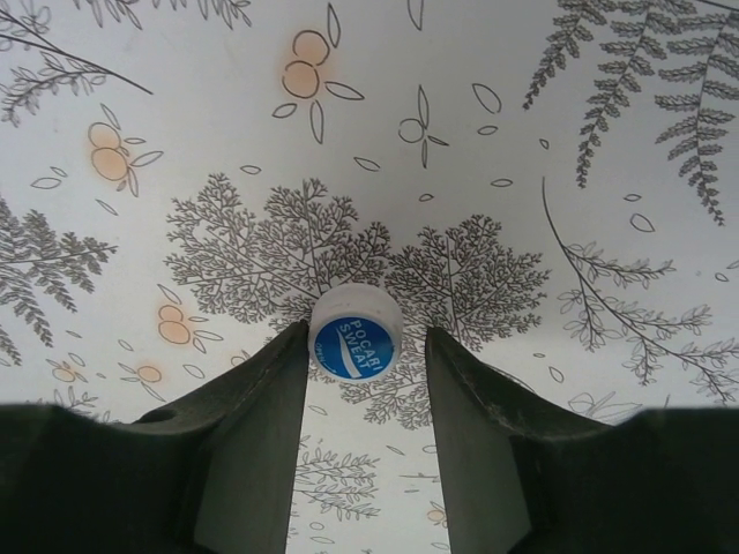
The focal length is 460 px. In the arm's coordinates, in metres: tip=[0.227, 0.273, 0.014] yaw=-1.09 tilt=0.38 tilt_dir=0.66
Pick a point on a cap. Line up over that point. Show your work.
Cap: at (356, 332)
Going straight down, the gripper lands at: (366, 333)
Error right in the picture ≈ -0.002 m
Error up in the picture ≈ 0.007 m
Picture right, in the arm's axes = (cos(yaw), sin(yaw)) = (cos(-1.09), sin(-1.09)) = (0.462, -0.887)
Picture up, in the arm's axes = (-sin(yaw), cos(yaw)) = (0.887, 0.462)
Move = error right * picture right + error up * picture up = -0.002 * (0.462, -0.887) + 0.007 * (0.887, 0.462) = (0.005, 0.005) m
Goal = tip + move = (0.227, 0.273) + (0.005, 0.005) = (0.232, 0.278) m
Length of the move = sqrt(0.005^2 + 0.005^2) = 0.007 m
Lined up before moving (within 0.02 m)? 0.007 < 0.02, so yes
